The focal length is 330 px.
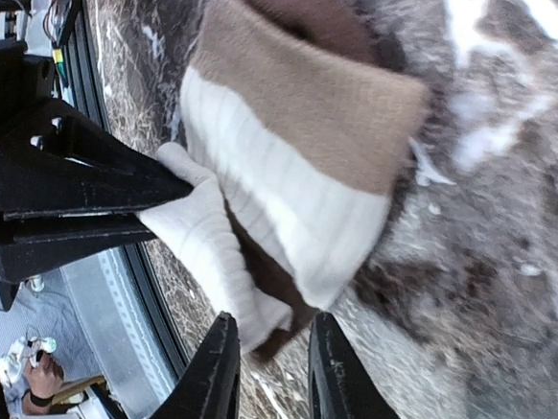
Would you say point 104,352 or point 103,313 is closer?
point 103,313

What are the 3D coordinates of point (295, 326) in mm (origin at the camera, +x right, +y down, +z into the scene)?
(6, 41, 110)

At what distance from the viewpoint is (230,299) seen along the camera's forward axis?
10.3cm

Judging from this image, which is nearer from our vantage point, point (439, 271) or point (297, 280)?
point (439, 271)

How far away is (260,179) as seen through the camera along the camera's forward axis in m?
0.10

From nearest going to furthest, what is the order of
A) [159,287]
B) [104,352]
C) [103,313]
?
1. [159,287]
2. [103,313]
3. [104,352]

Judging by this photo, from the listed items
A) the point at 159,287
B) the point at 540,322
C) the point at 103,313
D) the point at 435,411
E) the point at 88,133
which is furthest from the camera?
the point at 103,313

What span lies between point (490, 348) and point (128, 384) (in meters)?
0.46

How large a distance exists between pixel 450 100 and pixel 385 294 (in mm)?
56

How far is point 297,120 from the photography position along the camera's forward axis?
3.00 inches

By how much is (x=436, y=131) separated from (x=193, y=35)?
0.10 metres

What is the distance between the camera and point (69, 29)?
234mm

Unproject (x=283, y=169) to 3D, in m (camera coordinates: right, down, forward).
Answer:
(0.001, -0.011, 0.086)

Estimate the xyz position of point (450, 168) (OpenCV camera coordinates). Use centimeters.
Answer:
(4.0, -1.0, 7.0)

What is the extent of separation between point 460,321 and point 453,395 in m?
0.03

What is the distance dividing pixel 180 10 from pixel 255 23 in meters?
0.07

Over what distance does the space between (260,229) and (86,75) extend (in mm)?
220

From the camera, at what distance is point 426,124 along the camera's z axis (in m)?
0.07

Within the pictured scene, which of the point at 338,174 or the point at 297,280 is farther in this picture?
the point at 297,280

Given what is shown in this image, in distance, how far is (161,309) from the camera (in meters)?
0.21

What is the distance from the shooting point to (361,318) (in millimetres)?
98

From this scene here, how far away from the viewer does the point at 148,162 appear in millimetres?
125

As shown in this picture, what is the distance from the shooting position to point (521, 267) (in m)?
0.06
